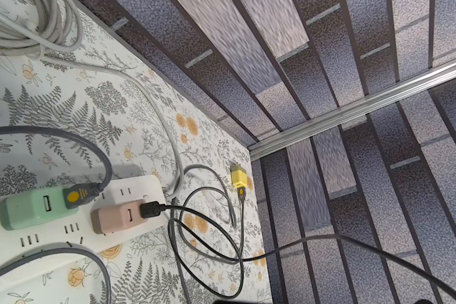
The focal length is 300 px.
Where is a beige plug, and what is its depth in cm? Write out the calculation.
Pixel: (116, 218)
Endpoints: (92, 223), (139, 213)
Size in pixels = √((139 - 92)² + (223 - 213)²) = 48 px
Physical size ≈ 5.4 cm
Depth = focal length · physical size / size in pixels = 300 · 5.4 / 48 = 33.8 cm
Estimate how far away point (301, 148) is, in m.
0.93
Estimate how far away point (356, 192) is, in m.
0.80
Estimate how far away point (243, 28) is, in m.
0.60
